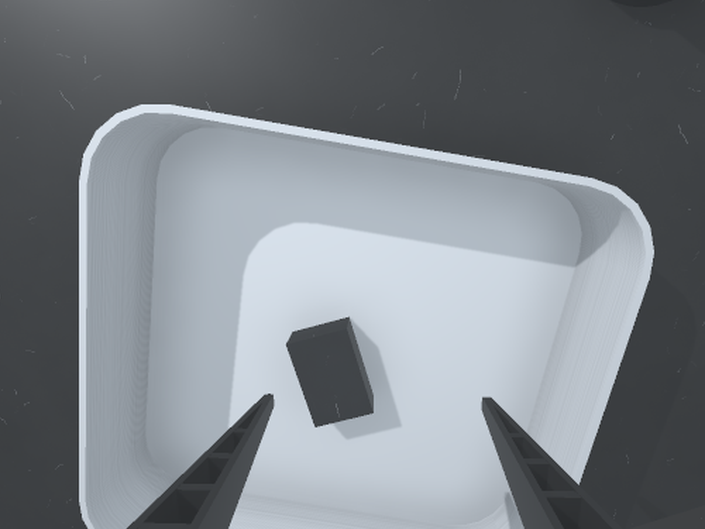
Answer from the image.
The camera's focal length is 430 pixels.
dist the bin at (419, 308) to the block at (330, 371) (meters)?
It's about 0.07 m.

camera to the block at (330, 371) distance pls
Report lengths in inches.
Roughly 11 in.

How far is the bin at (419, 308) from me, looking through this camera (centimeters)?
Around 29 cm.

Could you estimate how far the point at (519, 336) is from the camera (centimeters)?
29 cm, roughly.

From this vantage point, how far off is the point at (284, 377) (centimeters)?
31 cm or so.

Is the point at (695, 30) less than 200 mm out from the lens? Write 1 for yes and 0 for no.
0

